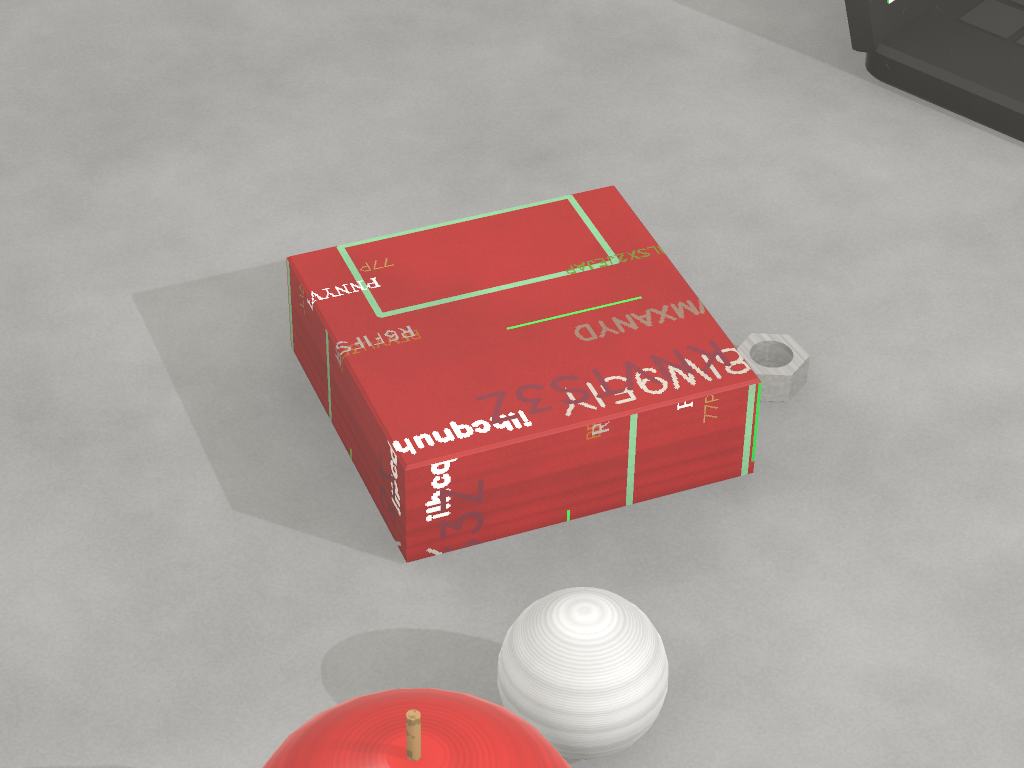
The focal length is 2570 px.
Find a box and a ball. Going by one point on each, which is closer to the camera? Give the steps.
Box: at (519, 370), depth ≈ 58.5 cm
Ball: at (584, 671), depth ≈ 50.8 cm
Depths: 50.8 < 58.5
Closer: ball
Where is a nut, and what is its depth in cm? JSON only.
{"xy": [776, 364], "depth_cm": 63.2}
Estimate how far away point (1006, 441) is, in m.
0.612
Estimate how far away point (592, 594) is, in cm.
52.0
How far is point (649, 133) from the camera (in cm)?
71.4
